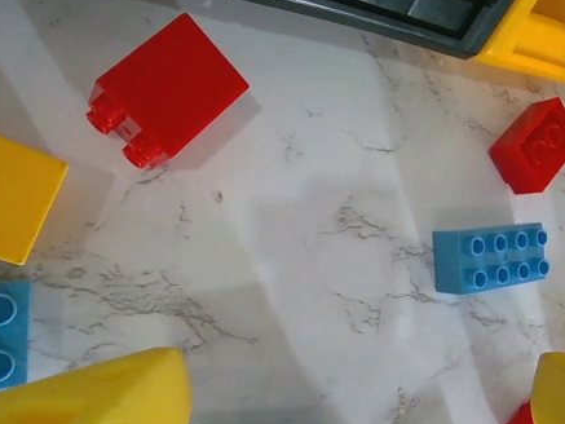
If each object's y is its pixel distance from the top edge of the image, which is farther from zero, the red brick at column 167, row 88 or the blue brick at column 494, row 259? the blue brick
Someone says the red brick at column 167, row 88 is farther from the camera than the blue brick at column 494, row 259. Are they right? no
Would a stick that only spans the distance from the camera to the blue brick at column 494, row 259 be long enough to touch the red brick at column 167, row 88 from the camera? yes
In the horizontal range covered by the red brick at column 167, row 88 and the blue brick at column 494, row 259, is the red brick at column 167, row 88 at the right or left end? left
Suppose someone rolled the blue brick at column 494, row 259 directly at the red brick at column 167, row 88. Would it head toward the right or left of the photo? left
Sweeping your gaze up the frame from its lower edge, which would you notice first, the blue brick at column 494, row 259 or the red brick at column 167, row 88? the blue brick
